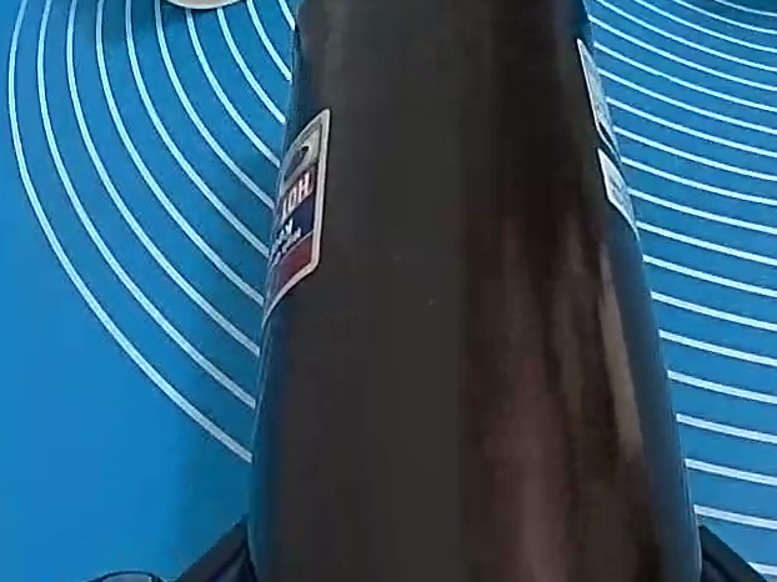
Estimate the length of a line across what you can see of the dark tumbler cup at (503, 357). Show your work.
Real size ≈ 5.6 cm
Edges: (264, 336), (663, 371)
Size in the image = √((663 - 264)² + (371 - 336)²) = 401 px
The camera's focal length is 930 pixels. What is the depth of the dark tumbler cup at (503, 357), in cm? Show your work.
Depth = focal length × real size / size in the image = 930 × 5.6 / 401 = 13.0 cm
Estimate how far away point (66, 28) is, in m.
0.268
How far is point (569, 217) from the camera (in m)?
0.133
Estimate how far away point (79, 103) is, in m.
0.245
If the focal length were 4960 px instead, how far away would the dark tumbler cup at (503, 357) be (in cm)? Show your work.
Depth = focal length × real size / size in the image = 4960 × 5.6 / 401 = 69.3 cm
